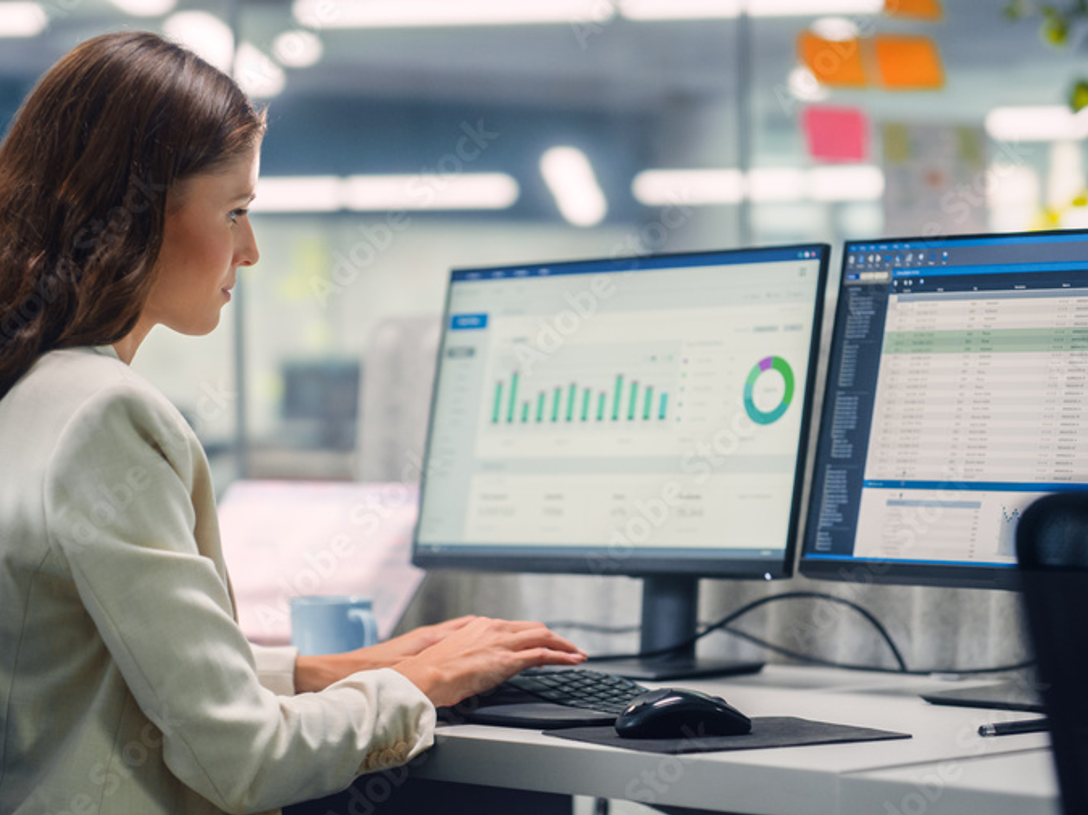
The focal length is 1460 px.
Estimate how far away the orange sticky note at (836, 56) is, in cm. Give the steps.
Opposite edges: (799, 57), (862, 57)
True size ≈ 16.2 cm
Apparent size = 862 - 799 = 63 px
Depth = focal length * true size / apparent size = 1460 * 16.2 / 63 = 375.4 cm
